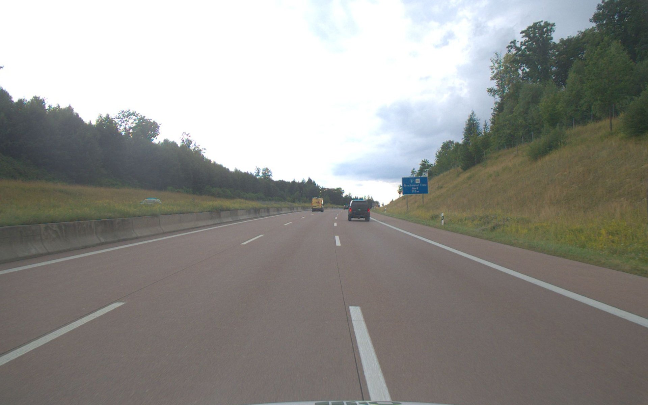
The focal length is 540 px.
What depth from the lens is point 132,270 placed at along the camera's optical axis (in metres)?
11.8

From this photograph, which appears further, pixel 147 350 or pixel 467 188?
pixel 467 188

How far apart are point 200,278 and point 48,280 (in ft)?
9.21

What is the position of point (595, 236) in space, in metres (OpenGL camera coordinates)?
(9.84, -1.31, -20.11)

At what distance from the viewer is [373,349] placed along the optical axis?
226 inches

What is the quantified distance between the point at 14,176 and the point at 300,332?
8496 cm

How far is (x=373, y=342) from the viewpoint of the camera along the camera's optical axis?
6012 mm

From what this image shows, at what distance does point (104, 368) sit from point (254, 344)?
4.99 ft

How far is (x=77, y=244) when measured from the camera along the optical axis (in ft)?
54.9

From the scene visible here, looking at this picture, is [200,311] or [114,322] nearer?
[114,322]

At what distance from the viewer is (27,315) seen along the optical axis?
23.6 feet

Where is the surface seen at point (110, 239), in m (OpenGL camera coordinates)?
(-7.74, -1.37, -19.27)

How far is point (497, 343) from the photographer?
5.97 metres

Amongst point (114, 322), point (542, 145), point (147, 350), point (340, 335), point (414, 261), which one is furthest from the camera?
point (542, 145)

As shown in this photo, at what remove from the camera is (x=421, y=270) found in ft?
41.1

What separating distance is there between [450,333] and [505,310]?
1951 mm

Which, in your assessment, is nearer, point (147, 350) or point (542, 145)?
point (147, 350)

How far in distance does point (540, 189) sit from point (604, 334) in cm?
3588

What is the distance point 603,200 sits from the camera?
28524 mm

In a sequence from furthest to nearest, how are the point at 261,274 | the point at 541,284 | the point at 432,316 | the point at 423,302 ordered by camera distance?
the point at 261,274
the point at 541,284
the point at 423,302
the point at 432,316

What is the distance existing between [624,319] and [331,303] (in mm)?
4078

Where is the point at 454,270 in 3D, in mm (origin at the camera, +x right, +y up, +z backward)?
(2890, -1576, -12573)

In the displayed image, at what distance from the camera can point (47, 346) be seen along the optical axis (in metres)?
5.66
